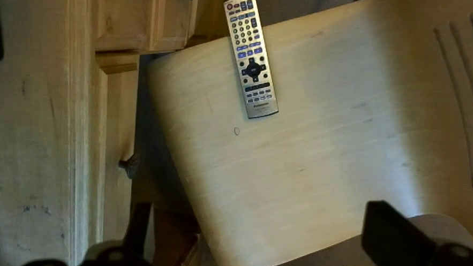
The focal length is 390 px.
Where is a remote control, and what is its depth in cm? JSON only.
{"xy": [240, 6], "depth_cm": 62.2}
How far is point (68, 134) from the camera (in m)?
0.38
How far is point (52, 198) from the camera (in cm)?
41.1
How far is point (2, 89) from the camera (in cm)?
38.5
